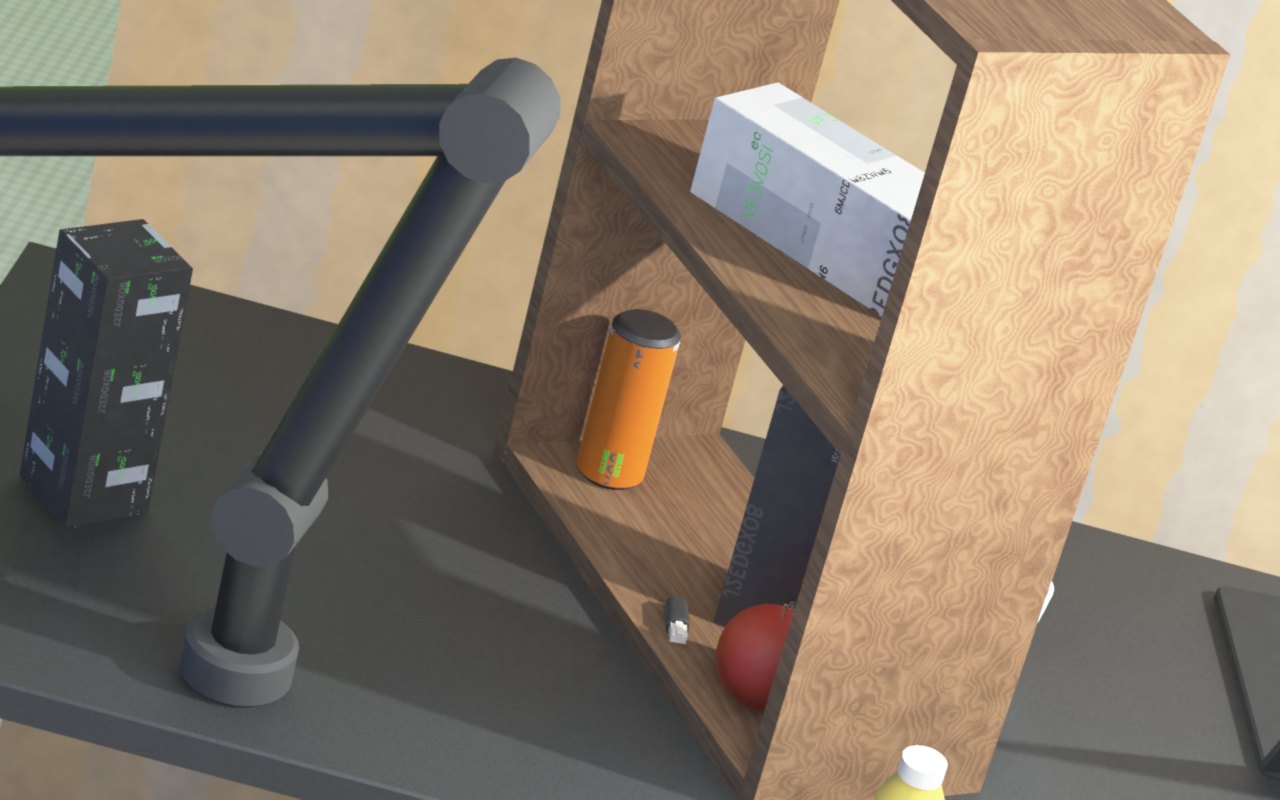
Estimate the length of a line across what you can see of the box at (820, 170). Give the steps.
Actual span ~ 9.9 cm
Opposite edges: (774, 246), (848, 126)
Apparent span = sqrt((848 - 774)**2 + (246 - 126)**2) = 141 px
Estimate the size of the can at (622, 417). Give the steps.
Actual span ~ 14.0 cm
Opposite edges: (604, 487), (651, 311)
Apparent span = sqrt((651 - 604)**2 + (487 - 311)**2) = 182 px
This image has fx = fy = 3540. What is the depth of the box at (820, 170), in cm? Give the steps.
Distance = focal length * actual span / apparent span = 3540 * 9.9 / 141 = 248.6 cm
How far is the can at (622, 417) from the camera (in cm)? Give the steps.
Distance = focal length * actual span / apparent span = 3540 * 14.0 / 182 = 272.3 cm
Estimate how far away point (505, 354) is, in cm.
315.0
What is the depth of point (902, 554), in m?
2.329
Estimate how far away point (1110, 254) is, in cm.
225.9
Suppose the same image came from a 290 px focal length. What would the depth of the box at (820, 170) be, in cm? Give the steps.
Distance = focal length * actual span / apparent span = 290 * 9.9 / 141 = 20.4 cm
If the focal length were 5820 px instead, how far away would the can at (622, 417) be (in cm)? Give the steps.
Distance = focal length * actual span / apparent span = 5820 * 14.0 / 182 = 447.7 cm
